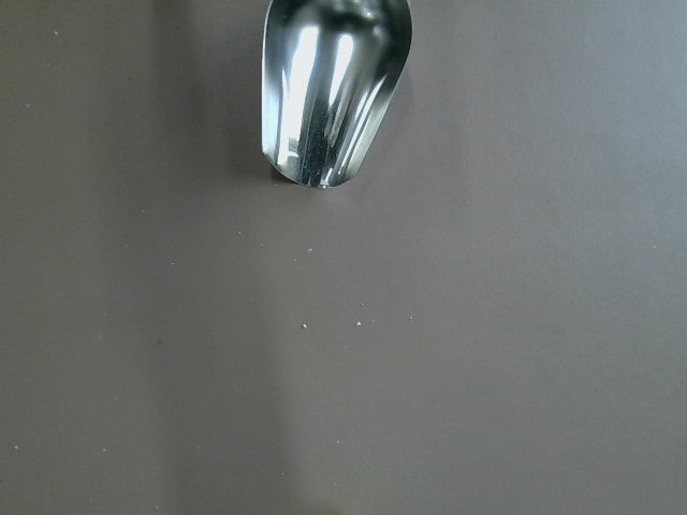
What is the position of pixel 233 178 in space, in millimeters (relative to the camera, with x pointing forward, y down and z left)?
(361, -56, 81)

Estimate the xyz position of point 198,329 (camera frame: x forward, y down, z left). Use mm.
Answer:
(361, 54, 107)

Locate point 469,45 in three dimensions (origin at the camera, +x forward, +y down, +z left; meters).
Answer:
(0.360, -0.153, -0.090)

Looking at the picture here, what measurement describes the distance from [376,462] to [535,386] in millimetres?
128

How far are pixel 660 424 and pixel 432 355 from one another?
0.569ft

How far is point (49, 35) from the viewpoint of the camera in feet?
1.189

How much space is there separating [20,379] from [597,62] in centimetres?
47.9

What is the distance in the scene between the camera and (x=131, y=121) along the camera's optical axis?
1.187ft

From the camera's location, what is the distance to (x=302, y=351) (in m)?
0.361

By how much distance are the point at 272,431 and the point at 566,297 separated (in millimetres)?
234

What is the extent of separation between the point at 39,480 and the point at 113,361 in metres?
0.104

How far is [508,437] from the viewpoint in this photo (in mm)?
360

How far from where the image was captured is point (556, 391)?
0.359 m

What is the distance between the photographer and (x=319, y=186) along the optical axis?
0.354 m

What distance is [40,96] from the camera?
362mm

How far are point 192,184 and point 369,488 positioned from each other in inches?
10.09

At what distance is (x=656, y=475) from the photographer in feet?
1.178

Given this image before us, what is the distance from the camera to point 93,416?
1.185 feet
